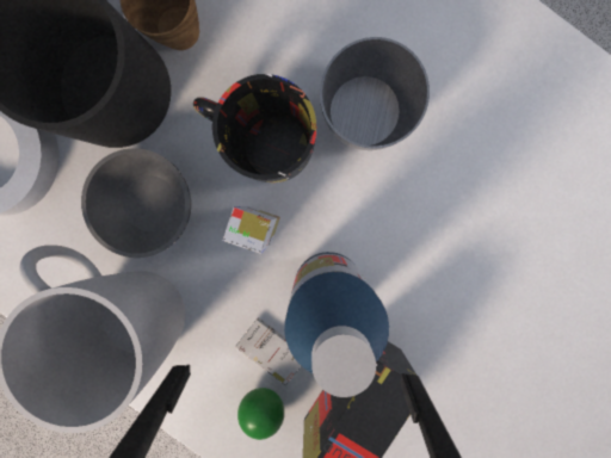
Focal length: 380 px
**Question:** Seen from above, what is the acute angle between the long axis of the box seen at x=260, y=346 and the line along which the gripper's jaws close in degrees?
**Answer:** approximately 36 deg

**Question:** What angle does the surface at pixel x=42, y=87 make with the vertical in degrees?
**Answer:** approximately 0 deg

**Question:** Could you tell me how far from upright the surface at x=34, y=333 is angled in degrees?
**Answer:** approximately 2 deg

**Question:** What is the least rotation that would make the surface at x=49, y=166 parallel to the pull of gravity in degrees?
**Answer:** approximately 0 deg

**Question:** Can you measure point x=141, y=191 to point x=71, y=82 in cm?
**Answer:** approximately 11.9 centimeters

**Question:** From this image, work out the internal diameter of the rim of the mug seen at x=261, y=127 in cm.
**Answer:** approximately 6.5 centimeters

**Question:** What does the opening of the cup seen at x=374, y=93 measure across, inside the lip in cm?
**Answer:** approximately 8.0 centimeters

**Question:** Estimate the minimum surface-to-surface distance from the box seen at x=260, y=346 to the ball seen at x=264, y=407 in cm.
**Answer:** approximately 1.0 centimeters

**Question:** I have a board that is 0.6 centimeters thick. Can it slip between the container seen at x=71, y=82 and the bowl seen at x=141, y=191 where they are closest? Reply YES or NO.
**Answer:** YES

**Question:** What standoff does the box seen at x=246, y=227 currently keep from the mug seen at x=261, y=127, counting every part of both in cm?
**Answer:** approximately 2.4 centimeters

